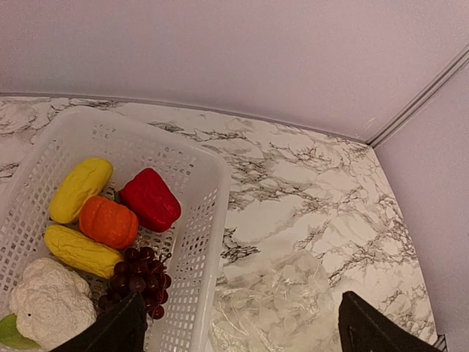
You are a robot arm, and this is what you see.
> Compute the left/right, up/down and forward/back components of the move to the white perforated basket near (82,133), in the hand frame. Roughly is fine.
0.23 m to the left; 0.02 m up; 0.24 m forward
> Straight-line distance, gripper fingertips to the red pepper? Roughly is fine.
~0.25 m
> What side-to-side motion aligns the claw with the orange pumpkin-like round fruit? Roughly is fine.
0.15 m to the left
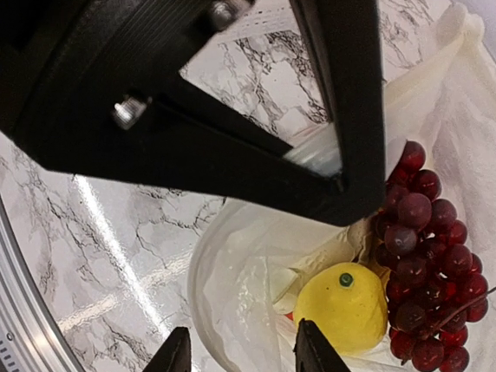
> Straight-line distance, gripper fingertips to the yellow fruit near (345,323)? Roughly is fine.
~0.07 m
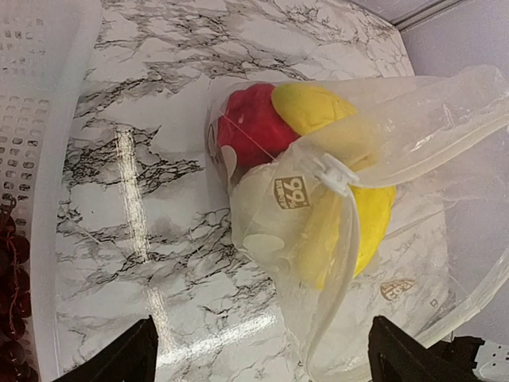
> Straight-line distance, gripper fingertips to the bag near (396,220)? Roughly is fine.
~0.39 m
